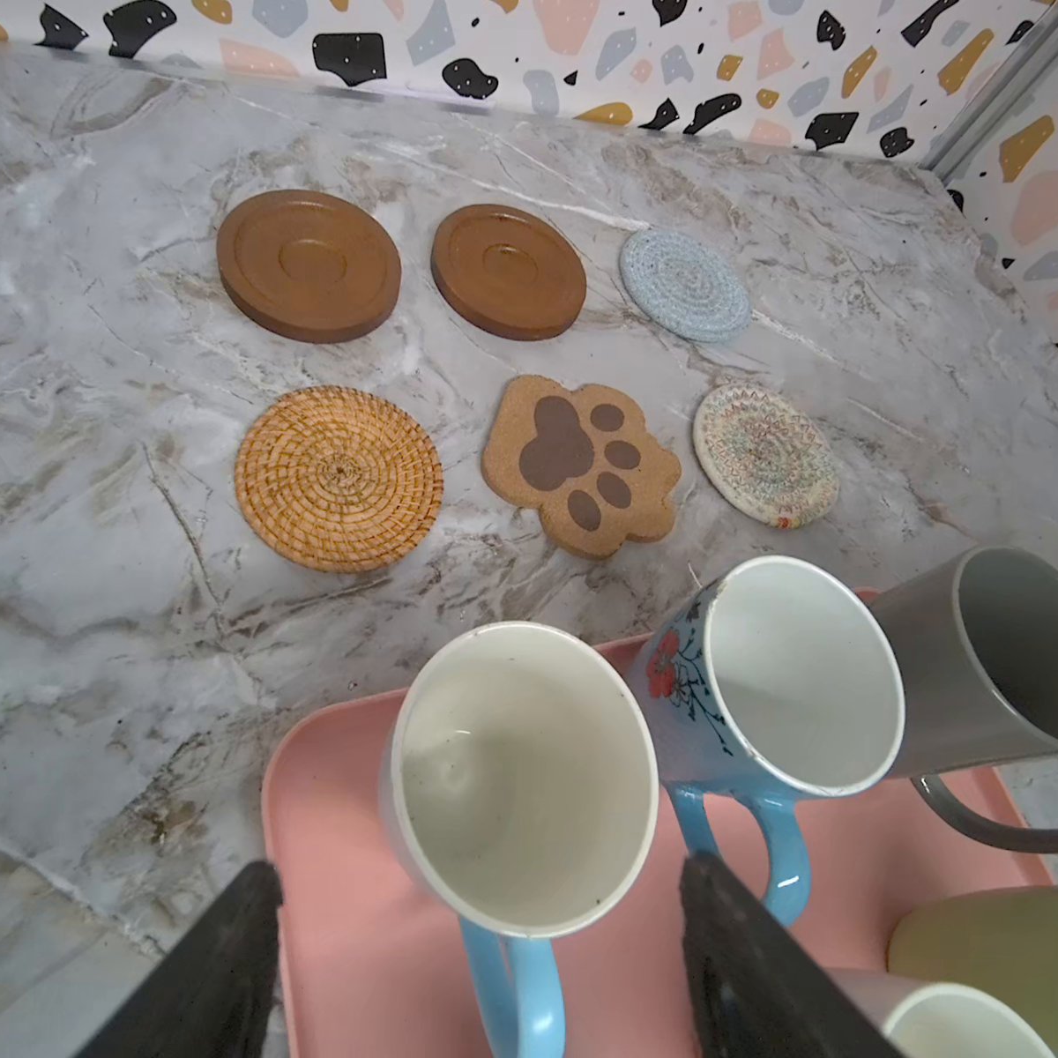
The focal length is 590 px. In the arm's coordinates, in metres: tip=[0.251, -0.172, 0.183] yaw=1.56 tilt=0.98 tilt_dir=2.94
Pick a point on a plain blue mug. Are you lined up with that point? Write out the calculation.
Plain blue mug: pixel (523, 779)
Where the gripper would land if lowered straight down: (367, 886)
Gap right in the picture ≈ 0.060 m
Gap up in the picture ≈ 0.038 m
Picture right, in the arm's axes = (cos(yaw), sin(yaw)) = (cos(1.56), sin(1.56)) = (0.011, 1.000)
Picture up, in the arm's axes = (-sin(yaw), cos(yaw)) = (-1.000, 0.011)
Move = gap right * picture right + gap up * picture up = 0.060 * (0.011, 1.000) + 0.038 * (-1.000, 0.011) = (-0.037, 0.060) m
Goal = tip + move = (0.251, -0.172) + (-0.037, 0.060) = (0.214, -0.112) m
Length of the move = sqrt((-0.037)^2 + 0.060^2) = 0.070 m
Lined up (within 0.02 m)? 0.070 >= 0.02, so no
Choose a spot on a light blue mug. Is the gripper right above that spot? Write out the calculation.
Light blue mug: pixel (792, 683)
Where the gripper would land if lowered straight down: (367, 886)
Gap right in the picture ≈ 0.165 m
Gap up in the picture ≈ 0.071 m
Picture right, in the arm's axes = (cos(yaw), sin(yaw)) = (cos(1.56), sin(1.56)) = (0.011, 1.000)
Picture up, in the arm's axes = (-sin(yaw), cos(yaw)) = (-1.000, 0.011)
Move = gap right * picture right + gap up * picture up = 0.165 * (0.011, 1.000) + 0.071 * (-1.000, 0.011) = (-0.069, 0.166) m
Goal = tip + move = (0.251, -0.172) + (-0.069, 0.166) = (0.182, -0.006) m
Length of the move = sqrt((-0.069)^2 + 0.166^2) = 0.180 m
Lined up (within 0.02 m)? 0.180 >= 0.02, so no
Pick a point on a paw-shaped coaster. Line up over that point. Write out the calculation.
Paw-shaped coaster: pixel (582, 465)
Where the gripper would land if lowered straight down: (367, 886)
Gap right in the picture ≈ 0.108 m
Gap up in the picture ≈ 0.206 m
Picture right, in the arm's axes = (cos(yaw), sin(yaw)) = (cos(1.56), sin(1.56)) = (0.011, 1.000)
Picture up, in the arm's axes = (-sin(yaw), cos(yaw)) = (-1.000, 0.011)
Move = gap right * picture right + gap up * picture up = 0.108 * (0.011, 1.000) + 0.206 * (-1.000, 0.011) = (-0.205, 0.110) m
Goal = tip + move = (0.251, -0.172) + (-0.205, 0.110) = (0.046, -0.062) m
Length of the move = sqrt((-0.205)^2 + 0.110^2) = 0.233 m
Lined up already (within 0.02 m)? 0.233 >= 0.02, so no
